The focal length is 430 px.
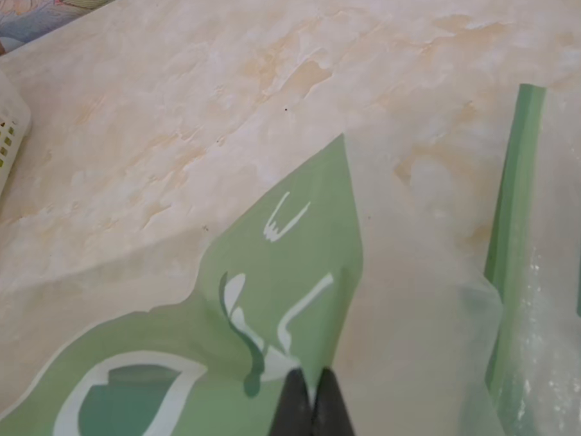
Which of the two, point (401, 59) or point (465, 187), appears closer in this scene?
point (465, 187)

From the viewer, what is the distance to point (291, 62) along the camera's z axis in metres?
0.332

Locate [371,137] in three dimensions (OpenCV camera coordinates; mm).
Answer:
(54, -51, 277)

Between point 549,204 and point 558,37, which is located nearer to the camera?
point 549,204

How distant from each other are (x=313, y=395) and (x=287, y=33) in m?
0.313

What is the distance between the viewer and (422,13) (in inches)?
11.73

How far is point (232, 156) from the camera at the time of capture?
12.57 inches

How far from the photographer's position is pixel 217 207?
307 mm

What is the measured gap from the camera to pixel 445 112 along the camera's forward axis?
0.262m

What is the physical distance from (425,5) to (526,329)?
219mm

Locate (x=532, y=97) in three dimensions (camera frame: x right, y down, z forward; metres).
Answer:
(0.122, -0.057, 0.202)

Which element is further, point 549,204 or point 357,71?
point 357,71

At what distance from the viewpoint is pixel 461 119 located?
0.255 m

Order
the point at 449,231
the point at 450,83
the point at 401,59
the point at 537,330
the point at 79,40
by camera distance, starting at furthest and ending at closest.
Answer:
1. the point at 79,40
2. the point at 401,59
3. the point at 450,83
4. the point at 449,231
5. the point at 537,330

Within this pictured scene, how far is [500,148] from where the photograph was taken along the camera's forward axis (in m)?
0.239

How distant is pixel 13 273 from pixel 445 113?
13.67 inches

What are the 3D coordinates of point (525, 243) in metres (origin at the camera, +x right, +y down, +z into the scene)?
(0.117, 0.011, 0.210)

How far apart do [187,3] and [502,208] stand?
35.6cm

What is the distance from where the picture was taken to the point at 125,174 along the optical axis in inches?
14.09

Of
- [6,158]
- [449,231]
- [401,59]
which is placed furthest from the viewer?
[6,158]

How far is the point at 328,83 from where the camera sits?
0.309 meters

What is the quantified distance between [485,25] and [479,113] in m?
0.069

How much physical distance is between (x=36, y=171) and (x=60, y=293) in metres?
0.131
